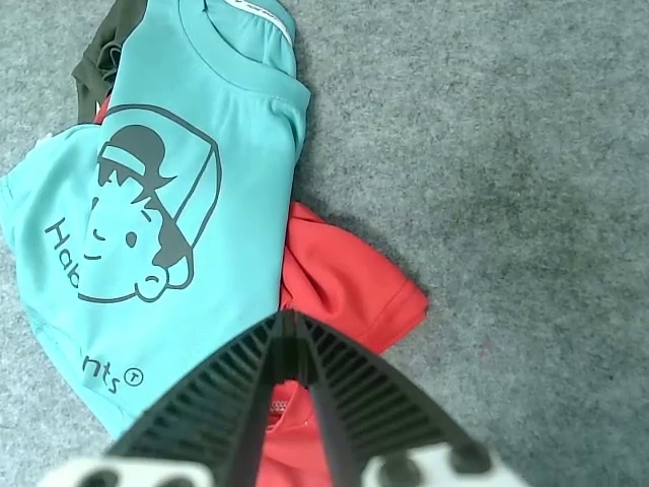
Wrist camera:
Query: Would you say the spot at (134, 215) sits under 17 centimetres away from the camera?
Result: nope
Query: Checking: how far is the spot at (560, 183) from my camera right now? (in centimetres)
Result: 28 centimetres
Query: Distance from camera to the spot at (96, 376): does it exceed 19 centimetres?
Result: yep
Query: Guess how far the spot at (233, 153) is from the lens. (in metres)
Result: 0.29 metres
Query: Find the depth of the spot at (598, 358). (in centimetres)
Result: 26 centimetres
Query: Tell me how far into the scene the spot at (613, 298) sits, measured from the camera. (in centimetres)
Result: 26 centimetres
